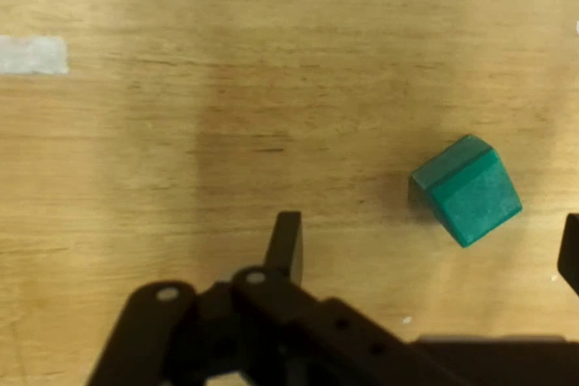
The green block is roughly 3.5 cm across.
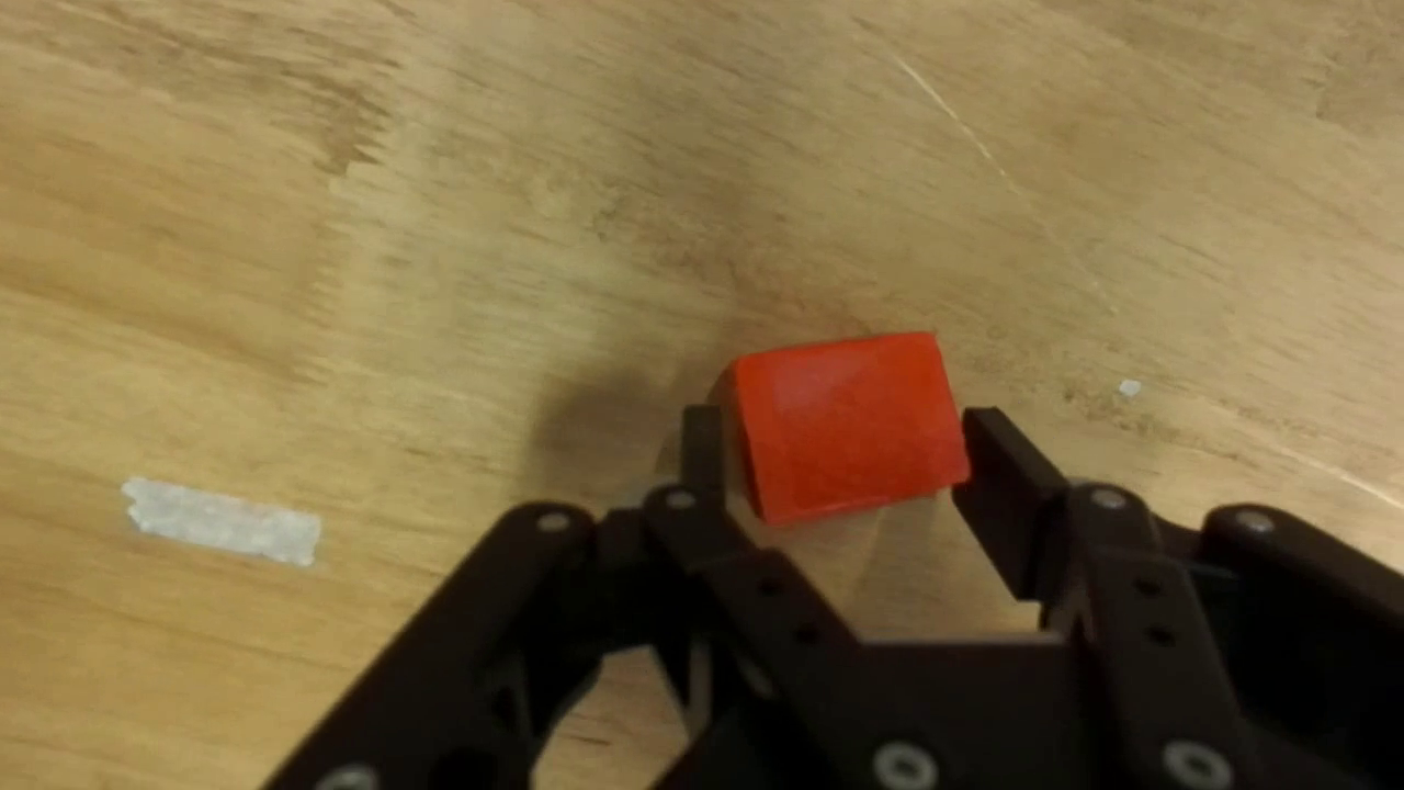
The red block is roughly 4.3 cm across.
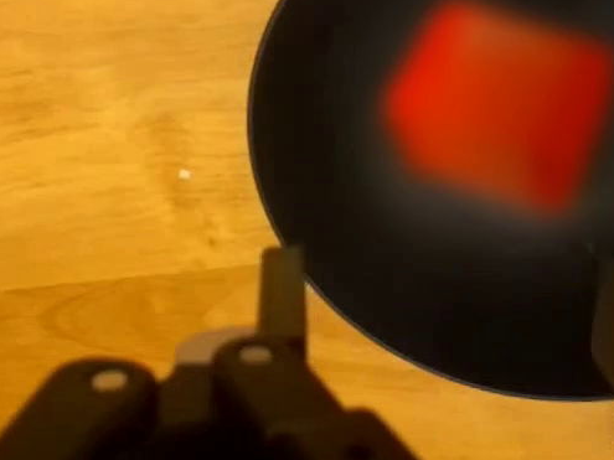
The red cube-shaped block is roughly 7.0 cm across.
